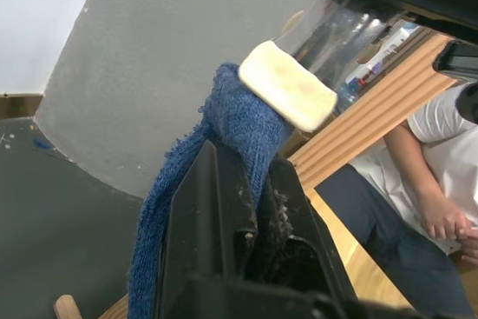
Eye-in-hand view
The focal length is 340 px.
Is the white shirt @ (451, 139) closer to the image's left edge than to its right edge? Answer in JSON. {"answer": "no"}
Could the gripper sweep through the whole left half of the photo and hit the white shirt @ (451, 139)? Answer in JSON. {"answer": "no"}
